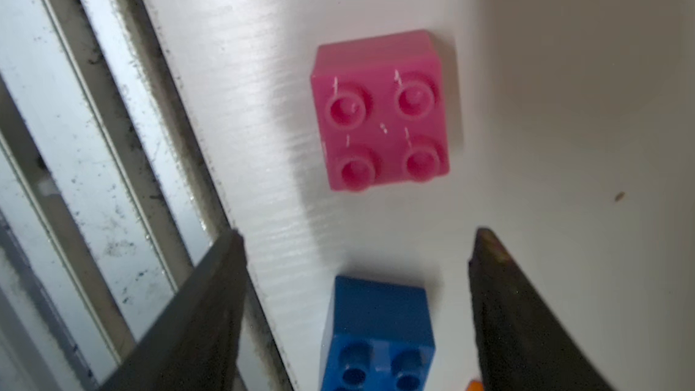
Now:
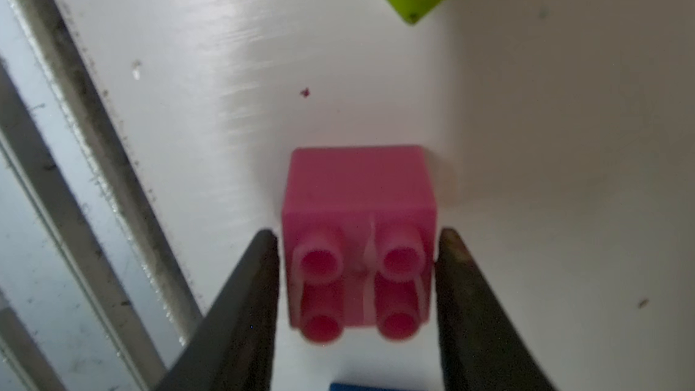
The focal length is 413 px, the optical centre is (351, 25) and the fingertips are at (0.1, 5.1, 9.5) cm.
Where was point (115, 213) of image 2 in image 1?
[149, 95]
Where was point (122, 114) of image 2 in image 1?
[156, 5]
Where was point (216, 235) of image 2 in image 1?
[235, 122]
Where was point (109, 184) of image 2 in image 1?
[144, 68]
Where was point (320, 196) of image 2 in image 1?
[341, 63]
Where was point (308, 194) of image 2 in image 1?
[331, 63]
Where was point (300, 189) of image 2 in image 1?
[324, 63]
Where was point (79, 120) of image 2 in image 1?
[122, 8]
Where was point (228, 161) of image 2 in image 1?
[247, 49]
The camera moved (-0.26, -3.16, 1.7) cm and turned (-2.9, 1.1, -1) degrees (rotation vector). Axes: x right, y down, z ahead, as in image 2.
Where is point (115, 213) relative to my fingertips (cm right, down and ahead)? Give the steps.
Match in image 1: (149, 95)
Lens distortion: small
Without the rotation = (149, 95) rotated by (2.9, -1.1, 1) degrees = (140, 71)
Parallax in y = 71 - 213 = -142 px
Pixels from centre = 71 - 25 = 46 px
Depth = (focal length * move down - pixels from centre * move ahead) / parallax = (413 * (-3.16) - 46 * 1.7) / (-142) = (-1305.08 - 78.2) / (-142) = -1383.28 / (-142) = 9.7 cm
Right of the camera ≈ -5.5 cm
Down from the camera ≈ 4.2 cm
Offset = (right, down, depth) - fingertips = (-5.5, 4.2, 9.7) - (0.1, 5.1, 9.5) = (-5.6, -0.9, 0.2) cm
Is that point where the fingertips would close? no
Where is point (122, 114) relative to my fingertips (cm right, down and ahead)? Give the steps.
Match in image 1: (156, 5)
Lens distortion: small
Without the rotation = (156, 5) rotated by (2.9, -1.1, 1) degrees = (146, -20)
Parallax in y = -20 - 114 = -134 px
Pixels from centre = -20 - 25 = -45 px
Depth = (focal length * move down - pixels from centre * move ahead) / parallax = (413 * (-3.16) - (-45) * 1.7) / (-134) = (-1305.08 - (-76.5)) / (-134) = -1228.58 / (-134) = 9.2 cm
Right of the camera = (x - centre x) * depth / focal length = (122 - 351) * 9.2 / 413 = -5.1 cm
Down from the camera = (y - centre y) * depth / focal length = (114 - 25) * 9.2 / 413 = 2.0 cm
Offset = (right, down, depth) - fingertips = (-5.1, 2.0, 9.2) - (0.1, 5.1, 9.5) = (-5.2, -3.1, -0.3) cm
Is that point where the fingertips would close? no
